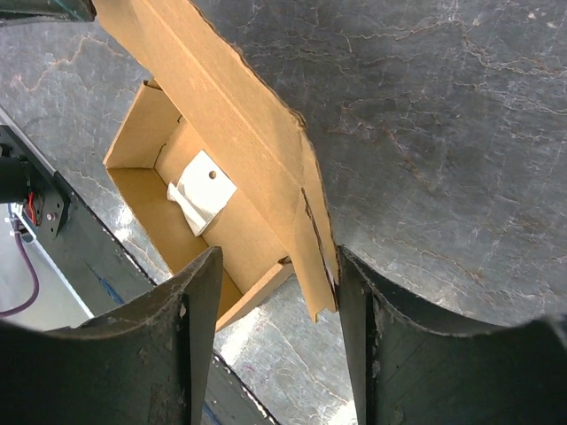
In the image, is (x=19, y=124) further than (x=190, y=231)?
Yes

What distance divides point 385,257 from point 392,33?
146mm

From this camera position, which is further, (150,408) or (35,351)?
(150,408)

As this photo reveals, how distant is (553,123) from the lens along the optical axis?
182 mm

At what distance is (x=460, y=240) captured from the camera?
0.212 m

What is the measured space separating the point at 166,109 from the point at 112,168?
0.247 ft

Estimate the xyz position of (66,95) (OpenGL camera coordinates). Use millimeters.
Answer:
(-265, 145, -421)

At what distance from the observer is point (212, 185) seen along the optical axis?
1.001ft

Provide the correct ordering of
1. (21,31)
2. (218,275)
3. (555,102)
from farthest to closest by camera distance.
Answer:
(21,31), (555,102), (218,275)

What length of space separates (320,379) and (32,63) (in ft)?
1.711

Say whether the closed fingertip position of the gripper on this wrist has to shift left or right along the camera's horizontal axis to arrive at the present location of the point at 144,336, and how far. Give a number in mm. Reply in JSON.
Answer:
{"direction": "left", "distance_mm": 23}

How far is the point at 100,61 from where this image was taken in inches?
14.86

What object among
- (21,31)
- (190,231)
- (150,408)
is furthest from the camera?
(21,31)

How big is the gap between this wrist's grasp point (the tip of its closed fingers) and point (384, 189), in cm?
11.4

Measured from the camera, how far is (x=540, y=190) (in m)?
0.188

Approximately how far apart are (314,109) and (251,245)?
0.122 metres

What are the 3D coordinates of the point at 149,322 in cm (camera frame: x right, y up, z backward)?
(-2.8, -2.3, -7.3)

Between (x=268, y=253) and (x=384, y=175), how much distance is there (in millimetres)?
112

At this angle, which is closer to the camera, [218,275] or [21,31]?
[218,275]

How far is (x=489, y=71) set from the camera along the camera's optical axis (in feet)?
0.634

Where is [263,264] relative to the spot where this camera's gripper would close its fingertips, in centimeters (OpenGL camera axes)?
(-1.3, -2.5, -14.1)

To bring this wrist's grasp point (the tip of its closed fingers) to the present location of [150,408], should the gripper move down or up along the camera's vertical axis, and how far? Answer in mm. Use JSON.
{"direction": "down", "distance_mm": 21}

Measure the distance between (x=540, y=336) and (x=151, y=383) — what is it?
6.3 cm

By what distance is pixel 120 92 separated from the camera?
365mm

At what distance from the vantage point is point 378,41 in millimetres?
223

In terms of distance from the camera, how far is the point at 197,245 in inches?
12.33

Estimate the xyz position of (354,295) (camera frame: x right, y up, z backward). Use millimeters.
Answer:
(22, -25, -106)
